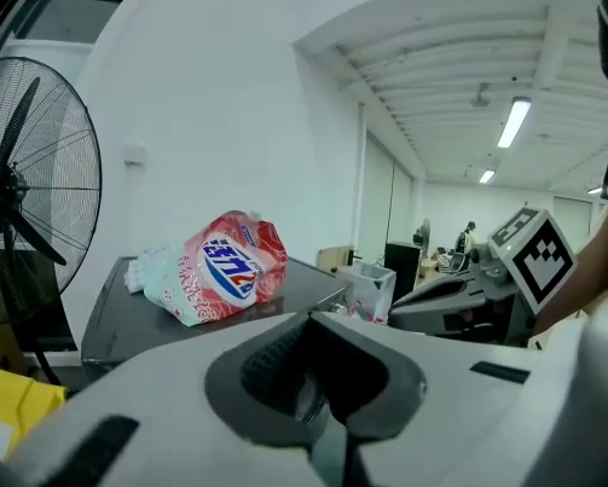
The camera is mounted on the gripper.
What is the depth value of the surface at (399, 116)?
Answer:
Roughly 2.18 metres from the viewpoint.
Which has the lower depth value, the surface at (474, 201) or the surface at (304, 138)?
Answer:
The surface at (304, 138).
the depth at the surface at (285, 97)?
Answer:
1.07 metres.
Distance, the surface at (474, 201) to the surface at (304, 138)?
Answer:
I'd say 5.32 metres.
